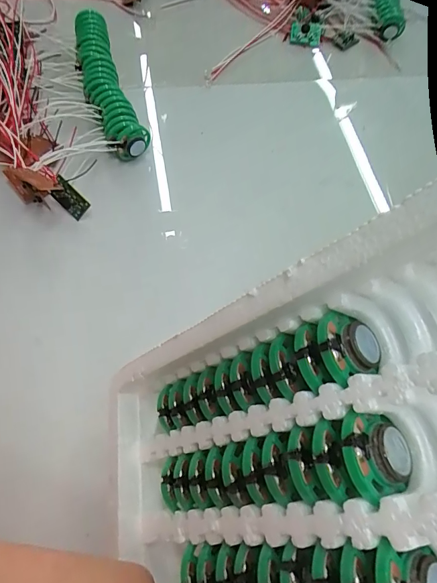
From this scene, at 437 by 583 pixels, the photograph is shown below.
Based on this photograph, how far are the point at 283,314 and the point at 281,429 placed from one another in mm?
39

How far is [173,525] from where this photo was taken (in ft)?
0.54

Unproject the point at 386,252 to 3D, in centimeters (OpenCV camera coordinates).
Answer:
(4.5, -1.1, 10.5)

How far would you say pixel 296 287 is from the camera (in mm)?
124

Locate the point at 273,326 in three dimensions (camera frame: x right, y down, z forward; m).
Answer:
(0.020, 0.013, 0.143)

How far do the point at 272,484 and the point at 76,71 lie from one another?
13.45 inches

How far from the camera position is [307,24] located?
0.38 m

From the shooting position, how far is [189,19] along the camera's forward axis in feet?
1.33

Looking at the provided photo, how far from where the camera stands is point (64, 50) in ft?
1.09

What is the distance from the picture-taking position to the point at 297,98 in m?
0.38

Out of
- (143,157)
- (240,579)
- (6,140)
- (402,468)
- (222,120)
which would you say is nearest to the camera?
(402,468)

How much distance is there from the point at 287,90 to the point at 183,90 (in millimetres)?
104

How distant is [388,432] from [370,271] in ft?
0.15

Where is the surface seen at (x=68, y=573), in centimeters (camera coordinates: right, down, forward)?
(-5.0, 9.4, 13.1)

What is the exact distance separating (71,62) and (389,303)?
32.9 cm

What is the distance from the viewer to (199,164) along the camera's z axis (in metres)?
0.43

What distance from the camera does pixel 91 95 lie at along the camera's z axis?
0.999ft

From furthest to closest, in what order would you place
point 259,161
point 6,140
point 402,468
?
1. point 259,161
2. point 6,140
3. point 402,468

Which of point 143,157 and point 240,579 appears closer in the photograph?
point 240,579

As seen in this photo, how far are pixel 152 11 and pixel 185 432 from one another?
1.326 feet

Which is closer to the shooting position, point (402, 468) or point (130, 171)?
point (402, 468)

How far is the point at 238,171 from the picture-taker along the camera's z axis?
0.45 metres

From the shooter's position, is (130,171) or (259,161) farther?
(259,161)
